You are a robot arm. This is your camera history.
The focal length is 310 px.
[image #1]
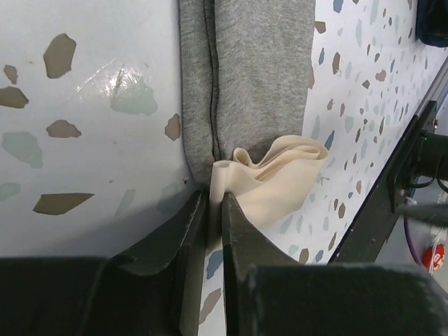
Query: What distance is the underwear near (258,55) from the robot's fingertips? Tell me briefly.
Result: The fingertips are 70 millimeters from the underwear near (258,55).
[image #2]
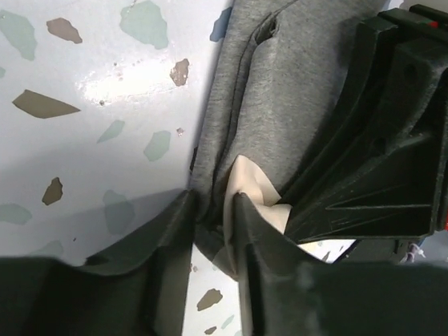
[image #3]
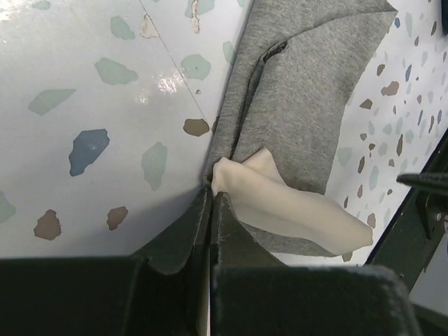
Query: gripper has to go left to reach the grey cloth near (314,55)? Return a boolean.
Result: false
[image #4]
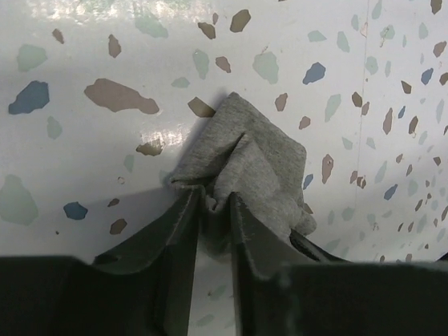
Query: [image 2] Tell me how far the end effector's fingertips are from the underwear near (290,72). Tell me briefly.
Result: About 71 millimeters from the underwear near (290,72).
